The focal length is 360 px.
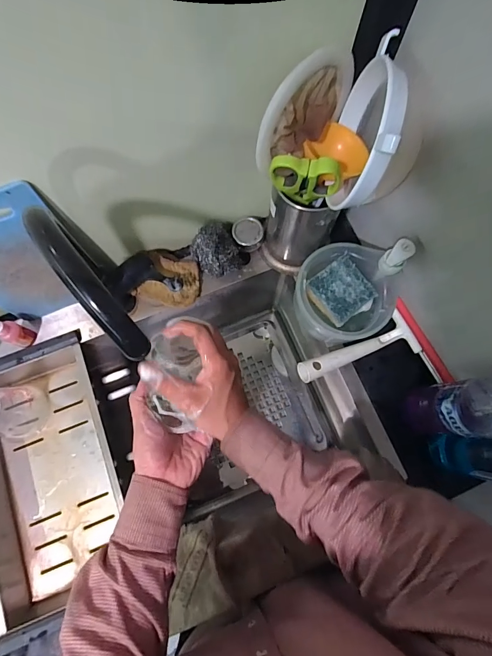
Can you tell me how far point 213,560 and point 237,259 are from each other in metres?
0.43

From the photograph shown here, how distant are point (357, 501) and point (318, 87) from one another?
1.391ft

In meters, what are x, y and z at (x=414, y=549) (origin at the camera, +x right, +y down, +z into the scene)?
(0.152, 0.199, 0.324)

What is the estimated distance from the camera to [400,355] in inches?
21.77

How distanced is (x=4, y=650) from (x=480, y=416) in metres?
0.66

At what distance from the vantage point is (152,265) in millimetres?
532

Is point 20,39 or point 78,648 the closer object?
point 78,648

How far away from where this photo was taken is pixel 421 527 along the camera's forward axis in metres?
0.33

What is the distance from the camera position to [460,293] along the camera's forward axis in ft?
1.56

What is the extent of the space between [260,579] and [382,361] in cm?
35.4

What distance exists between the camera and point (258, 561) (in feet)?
1.61

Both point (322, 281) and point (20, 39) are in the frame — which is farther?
point (20, 39)

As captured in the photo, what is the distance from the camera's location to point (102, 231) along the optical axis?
1.605ft

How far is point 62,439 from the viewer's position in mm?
580

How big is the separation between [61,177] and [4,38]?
449 millimetres

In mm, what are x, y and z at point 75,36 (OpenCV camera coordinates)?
(-316, -540, 667)

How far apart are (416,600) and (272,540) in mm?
226

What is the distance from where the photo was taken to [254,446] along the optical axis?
383 mm

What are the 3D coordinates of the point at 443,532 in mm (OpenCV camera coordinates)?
(178, 184, 324)

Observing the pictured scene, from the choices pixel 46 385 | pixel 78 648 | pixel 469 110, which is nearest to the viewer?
pixel 78 648

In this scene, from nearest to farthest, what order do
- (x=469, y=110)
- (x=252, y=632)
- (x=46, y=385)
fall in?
(x=469, y=110)
(x=252, y=632)
(x=46, y=385)

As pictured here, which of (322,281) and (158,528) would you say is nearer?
(158,528)

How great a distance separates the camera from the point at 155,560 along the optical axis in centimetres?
36.2
